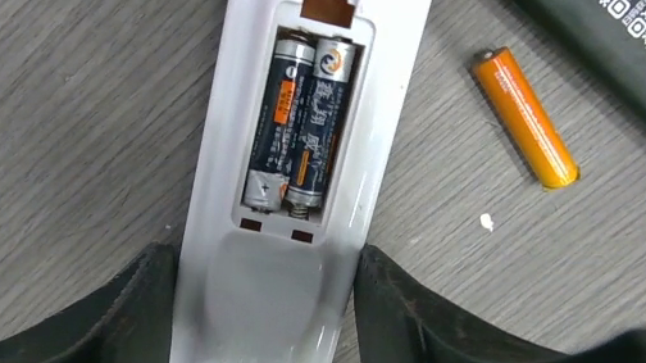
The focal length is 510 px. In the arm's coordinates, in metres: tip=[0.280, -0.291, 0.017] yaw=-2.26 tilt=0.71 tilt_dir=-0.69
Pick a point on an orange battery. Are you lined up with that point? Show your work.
Orange battery: pixel (526, 116)
Spot straight below the gripper: (265, 256)
Gap right in the picture ≈ 0.071 m
Gap up in the picture ≈ 0.041 m
Picture right, in the arm's axes = (cos(yaw), sin(yaw)) = (cos(-2.26), sin(-2.26)) = (-0.636, -0.772)
Picture up, in the arm's axes = (-sin(yaw), cos(yaw)) = (0.772, -0.636)
Move = gap right × picture right + gap up × picture up = 0.071 × (-0.636, -0.772) + 0.041 × (0.772, -0.636) = (-0.014, -0.081) m
Goal = tip + move = (0.280, -0.291) + (-0.014, -0.081) = (0.266, -0.372) m
Length of the move = √((-0.014)² + (-0.081)²) = 0.082 m
Lined up (within 0.02 m)? 0.082 ≥ 0.02, so no
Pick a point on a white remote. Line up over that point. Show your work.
White remote: pixel (301, 0)
Spot straight below the gripper: (265, 256)
Gap right in the picture ≈ 0.009 m
Gap up in the picture ≈ 0.069 m
Picture right, in the arm's axes = (cos(yaw), sin(yaw)) = (cos(-2.26), sin(-2.26)) = (-0.636, -0.772)
Picture up, in the arm's axes = (-sin(yaw), cos(yaw)) = (0.772, -0.636)
Move = gap right × picture right + gap up × picture up = 0.009 × (-0.636, -0.772) + 0.069 × (0.772, -0.636) = (0.048, -0.051) m
Goal = tip + move = (0.280, -0.291) + (0.048, -0.051) = (0.328, -0.342) m
Length of the move = √(0.048² + (-0.051)²) = 0.070 m
Lined up before moving (within 0.02 m)? 0.070 ≥ 0.02, so no
